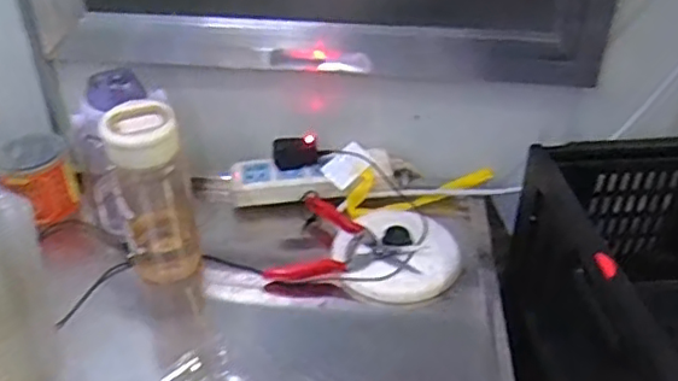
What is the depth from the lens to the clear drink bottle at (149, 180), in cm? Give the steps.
Edges: (130, 100), (179, 280)
Actual span across the view ≈ 19.6 cm
Span in the image = √((179 - 130)² + (280 - 100)²) = 187 px
Focal length ≈ 690 px
Distance from the camera = focal length · actual span / span in the image = 690 · 19.6 / 187 = 72.3 cm
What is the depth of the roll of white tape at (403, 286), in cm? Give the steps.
Edges: (330, 257), (461, 257)
Actual span across the view ≈ 15.0 cm
Span in the image = 461 - 330 = 131 px
Distance from the camera = focal length · actual span / span in the image = 690 · 15.0 / 131 = 79.0 cm
